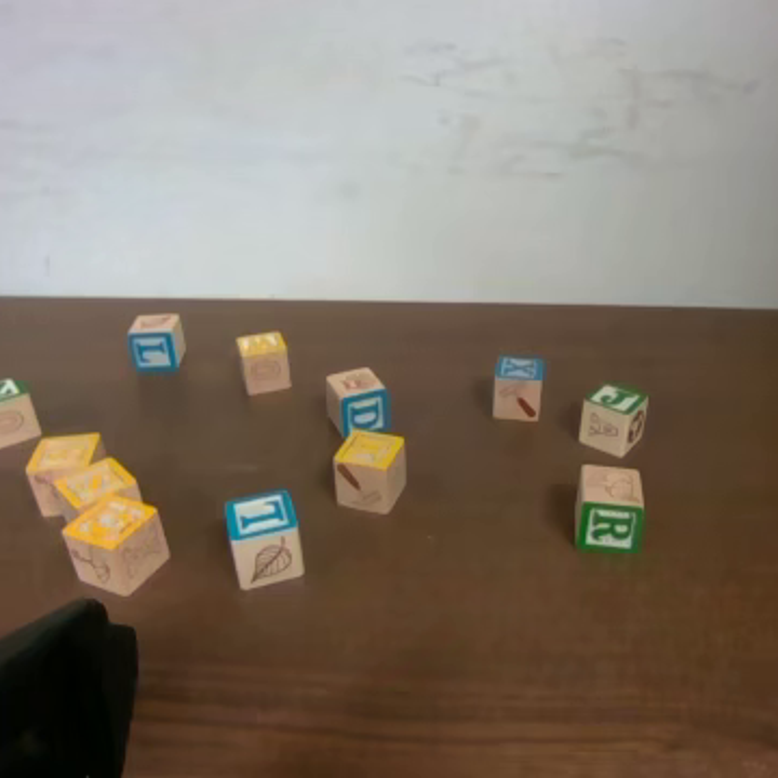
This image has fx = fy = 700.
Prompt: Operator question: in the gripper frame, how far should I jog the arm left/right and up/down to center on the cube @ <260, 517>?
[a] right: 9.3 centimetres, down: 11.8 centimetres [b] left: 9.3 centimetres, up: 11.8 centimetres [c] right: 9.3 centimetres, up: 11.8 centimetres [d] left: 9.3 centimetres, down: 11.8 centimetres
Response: d

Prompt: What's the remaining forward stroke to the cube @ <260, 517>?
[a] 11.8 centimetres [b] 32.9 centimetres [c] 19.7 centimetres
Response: c

